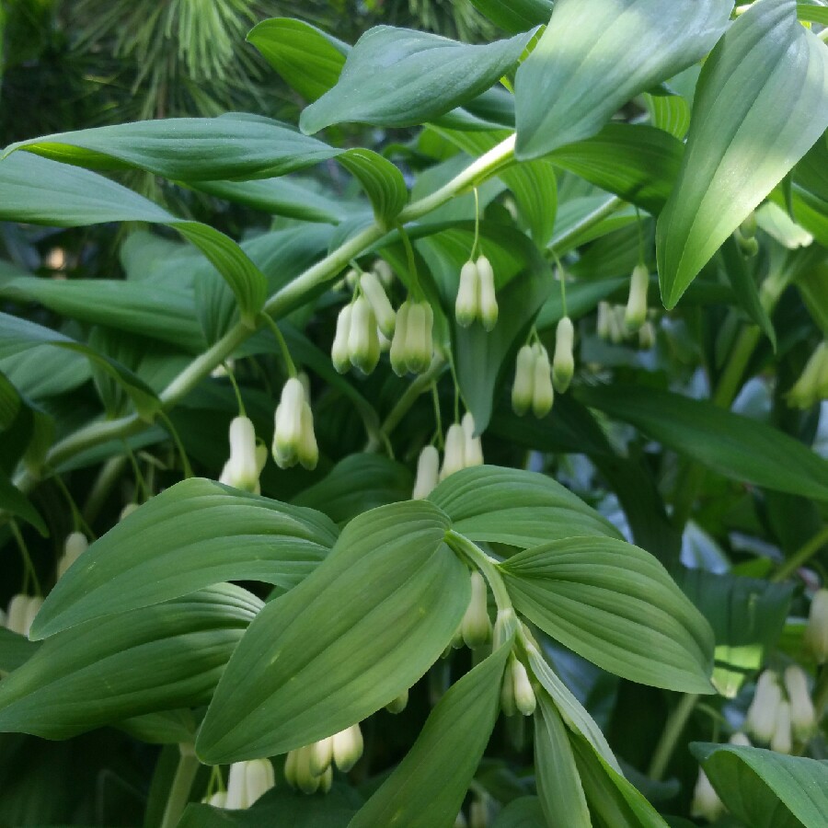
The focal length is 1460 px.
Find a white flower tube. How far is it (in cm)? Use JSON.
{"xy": [563, 355], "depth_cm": 37.7}
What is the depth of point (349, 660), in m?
0.263
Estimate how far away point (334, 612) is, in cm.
26.6
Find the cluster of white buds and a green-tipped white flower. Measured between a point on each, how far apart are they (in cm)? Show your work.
Cluster of white buds: at (294, 428), depth ≈ 35.1 cm
Green-tipped white flower: at (241, 456), depth ≈ 35.1 cm
Offset in the image plane ≈ 1.5 cm
Depth offset = 35.1 - 35.1 = 0.0 cm
Straight-line distance = √(offset in the image plane² + depth offset²) = √(1.5² + 0.0²) = 1.5 cm
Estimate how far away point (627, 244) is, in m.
0.416
